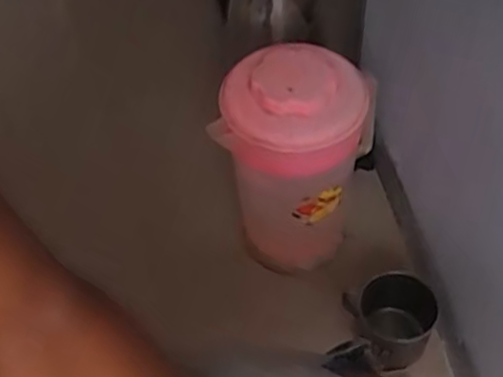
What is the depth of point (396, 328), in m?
0.745
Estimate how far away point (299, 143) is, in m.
0.726
